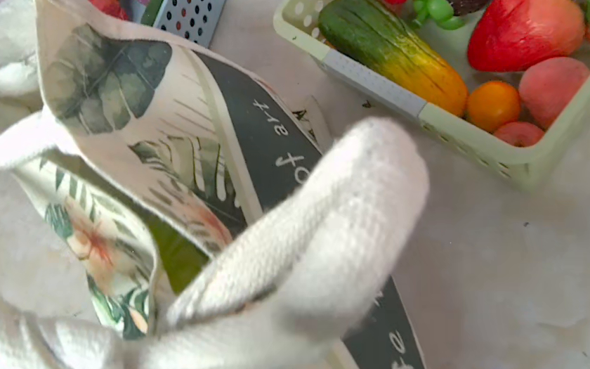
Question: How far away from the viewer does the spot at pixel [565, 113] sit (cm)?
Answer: Somewhere near 24.9 centimetres.

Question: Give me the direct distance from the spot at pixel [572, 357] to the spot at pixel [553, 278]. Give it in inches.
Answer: About 1.6 inches, straight-line.

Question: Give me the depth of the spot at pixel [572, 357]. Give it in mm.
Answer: Depth: 289 millimetres.

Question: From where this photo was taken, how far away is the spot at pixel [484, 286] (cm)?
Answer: It's about 31.8 centimetres away.

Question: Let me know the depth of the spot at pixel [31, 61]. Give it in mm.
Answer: About 230 millimetres.

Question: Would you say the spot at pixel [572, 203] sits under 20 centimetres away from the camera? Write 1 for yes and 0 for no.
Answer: 0

